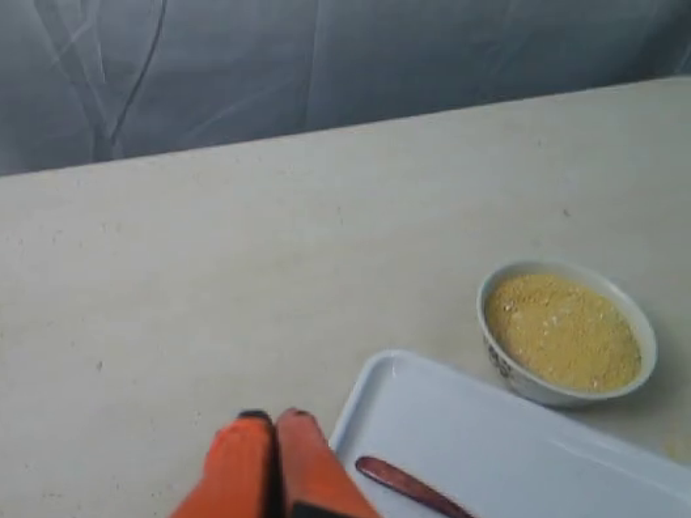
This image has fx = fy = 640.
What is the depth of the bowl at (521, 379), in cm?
48.6
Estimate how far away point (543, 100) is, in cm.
75.2
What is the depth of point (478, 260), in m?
0.582
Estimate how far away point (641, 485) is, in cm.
44.6
